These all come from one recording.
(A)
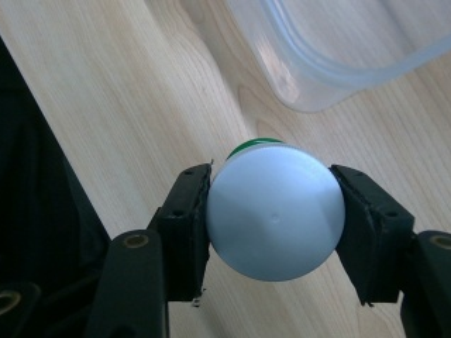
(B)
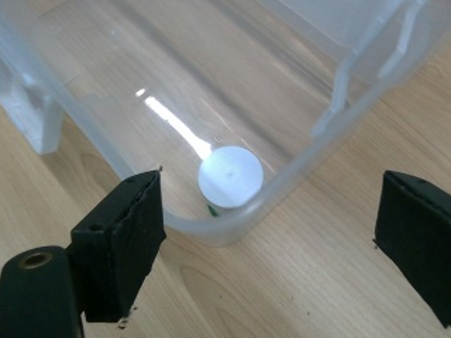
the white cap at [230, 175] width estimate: 4 centimeters
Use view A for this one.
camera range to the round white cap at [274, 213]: 8 centimeters
